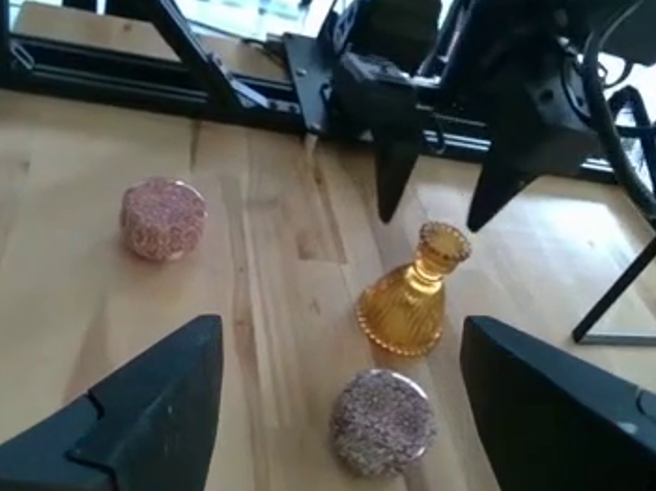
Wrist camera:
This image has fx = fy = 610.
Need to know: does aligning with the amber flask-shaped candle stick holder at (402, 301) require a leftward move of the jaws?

no

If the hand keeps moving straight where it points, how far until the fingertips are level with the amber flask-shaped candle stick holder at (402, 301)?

roughly 31.0 centimetres

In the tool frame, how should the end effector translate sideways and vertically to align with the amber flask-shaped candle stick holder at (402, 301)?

6.8 centimetres to the right; 15.0 centimetres down

